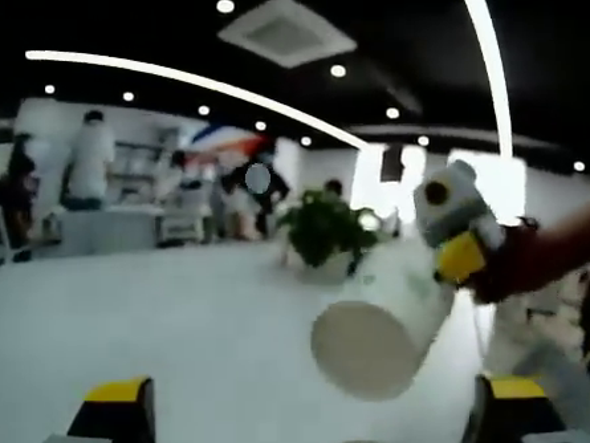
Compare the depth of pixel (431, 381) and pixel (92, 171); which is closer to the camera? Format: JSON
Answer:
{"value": "pixel (431, 381)"}
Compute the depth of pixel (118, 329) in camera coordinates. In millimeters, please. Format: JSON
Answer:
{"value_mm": 431}
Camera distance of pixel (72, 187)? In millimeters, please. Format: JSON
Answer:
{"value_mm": 1782}
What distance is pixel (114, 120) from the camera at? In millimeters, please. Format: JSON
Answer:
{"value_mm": 3997}
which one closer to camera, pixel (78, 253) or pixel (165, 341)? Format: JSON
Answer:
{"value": "pixel (165, 341)"}
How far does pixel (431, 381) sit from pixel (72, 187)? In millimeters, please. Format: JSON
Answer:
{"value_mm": 2567}
